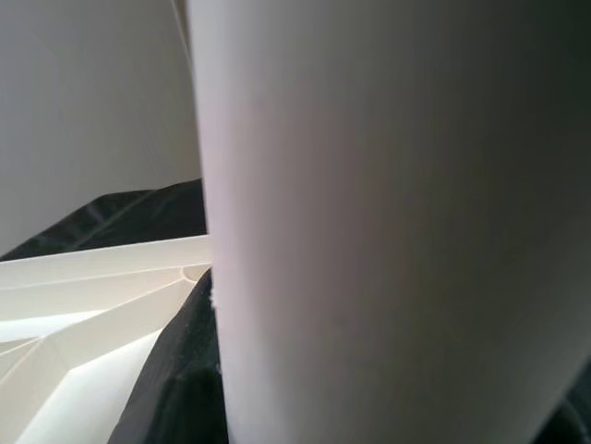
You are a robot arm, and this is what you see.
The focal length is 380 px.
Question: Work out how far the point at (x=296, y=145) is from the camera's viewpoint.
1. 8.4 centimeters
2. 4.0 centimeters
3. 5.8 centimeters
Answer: 1. 8.4 centimeters

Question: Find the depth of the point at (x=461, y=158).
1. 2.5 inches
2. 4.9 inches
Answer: 1. 2.5 inches

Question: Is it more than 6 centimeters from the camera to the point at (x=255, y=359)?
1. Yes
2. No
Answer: 1. Yes

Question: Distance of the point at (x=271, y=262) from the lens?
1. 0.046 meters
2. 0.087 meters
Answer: 2. 0.087 meters

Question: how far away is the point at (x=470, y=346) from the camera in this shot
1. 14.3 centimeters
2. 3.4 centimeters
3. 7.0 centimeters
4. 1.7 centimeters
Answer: 3. 7.0 centimeters

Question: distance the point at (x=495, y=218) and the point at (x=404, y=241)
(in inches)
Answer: 0.6 inches.

